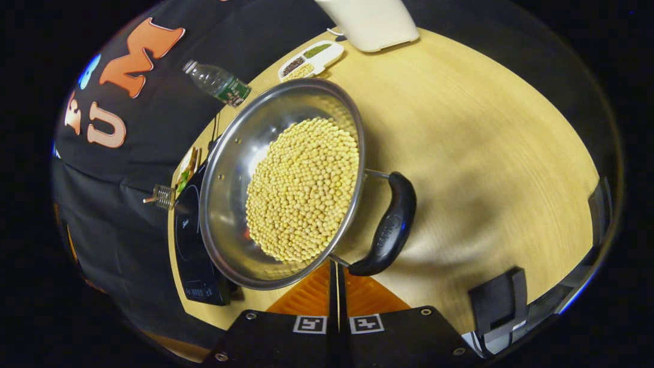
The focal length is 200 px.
**What depth would a depth sensor at the camera report for the surface at (301,209)? Reply in plain English.**
Its depth is about 20.4 cm.

**Is the surface at (441,63) nearer to the camera than the surface at (474,224), or the other way round? Reply in plain English.**
That's the surface at (474,224).

**Identify whichever of the surface at (277,62) and the surface at (365,235) lies farther from the camera. Reply in plain English.**
the surface at (277,62)

**Along the viewing direction, how far away is the surface at (477,149)? Reply in plain English.**
The surface at (477,149) sits about 13.8 cm away.

**Given 40 cm, is the surface at (267,262) nearer the camera than that? True or false?**
true

